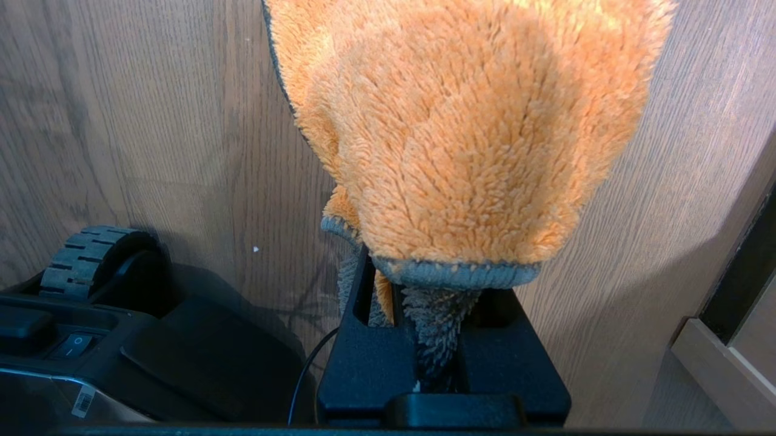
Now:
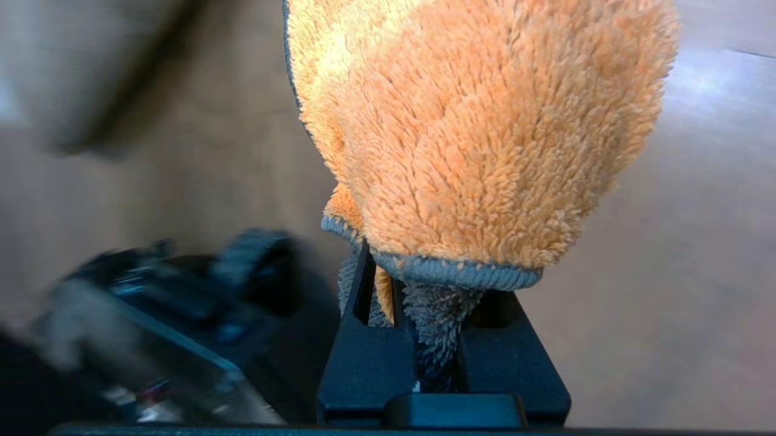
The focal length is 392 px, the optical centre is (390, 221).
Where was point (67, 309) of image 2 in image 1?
out of view
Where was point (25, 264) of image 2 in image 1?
out of view
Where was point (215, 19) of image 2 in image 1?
out of view
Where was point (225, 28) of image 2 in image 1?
out of view
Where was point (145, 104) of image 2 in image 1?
out of view
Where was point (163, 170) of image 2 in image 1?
out of view
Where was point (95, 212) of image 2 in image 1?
out of view
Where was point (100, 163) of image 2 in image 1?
out of view
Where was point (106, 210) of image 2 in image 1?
out of view
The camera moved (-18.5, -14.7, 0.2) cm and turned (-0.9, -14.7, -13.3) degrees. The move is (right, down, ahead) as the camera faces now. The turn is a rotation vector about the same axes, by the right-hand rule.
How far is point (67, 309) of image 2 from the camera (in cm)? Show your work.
Match in image 1: out of view, so can't triangulate
Depth ≈ 44.1 cm
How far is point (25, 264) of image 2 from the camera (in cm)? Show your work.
Match in image 1: out of view, so can't triangulate
Depth ≈ 94.9 cm
